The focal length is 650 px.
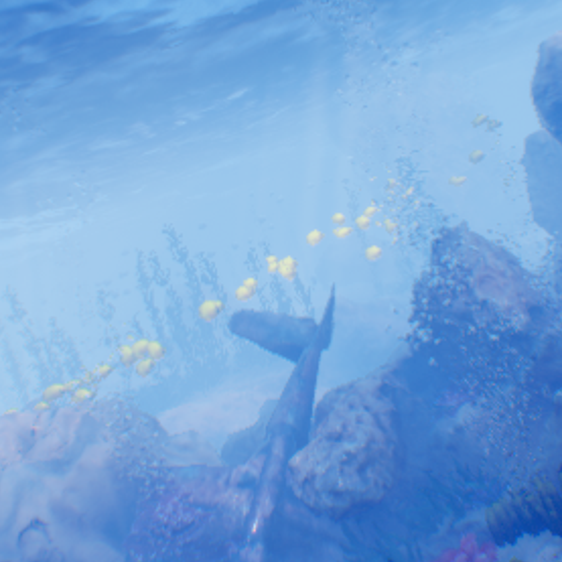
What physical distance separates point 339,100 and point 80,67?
27468 millimetres

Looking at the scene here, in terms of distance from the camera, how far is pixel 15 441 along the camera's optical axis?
1661 cm

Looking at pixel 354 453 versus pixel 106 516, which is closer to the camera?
pixel 354 453

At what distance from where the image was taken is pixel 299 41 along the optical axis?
23737 mm

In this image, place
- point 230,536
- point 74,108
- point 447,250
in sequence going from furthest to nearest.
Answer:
point 74,108 → point 447,250 → point 230,536

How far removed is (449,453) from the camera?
13319mm

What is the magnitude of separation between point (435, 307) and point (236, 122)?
24958 mm

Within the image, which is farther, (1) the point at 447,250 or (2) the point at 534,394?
(1) the point at 447,250

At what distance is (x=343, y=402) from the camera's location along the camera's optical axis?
14.7 metres

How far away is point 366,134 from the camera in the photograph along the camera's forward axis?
46388mm

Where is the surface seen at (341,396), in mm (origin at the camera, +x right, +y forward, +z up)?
(1311, 15003, -2358)

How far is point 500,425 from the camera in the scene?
43.4 feet

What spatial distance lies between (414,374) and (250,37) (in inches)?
475

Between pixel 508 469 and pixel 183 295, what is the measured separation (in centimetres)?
3457

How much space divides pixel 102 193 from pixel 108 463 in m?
34.2

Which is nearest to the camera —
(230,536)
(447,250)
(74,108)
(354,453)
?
(354,453)

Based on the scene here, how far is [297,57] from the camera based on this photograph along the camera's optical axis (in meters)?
26.3

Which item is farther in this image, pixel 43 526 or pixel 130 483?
pixel 130 483

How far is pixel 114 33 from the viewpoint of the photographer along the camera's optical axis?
639 inches

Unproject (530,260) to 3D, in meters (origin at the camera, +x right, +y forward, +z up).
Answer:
(13.37, 35.70, 1.43)

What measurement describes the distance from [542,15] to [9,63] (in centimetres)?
3367

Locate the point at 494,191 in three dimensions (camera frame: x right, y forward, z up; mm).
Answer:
(15419, 47171, 6838)

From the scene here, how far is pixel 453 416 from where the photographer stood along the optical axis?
13705 millimetres
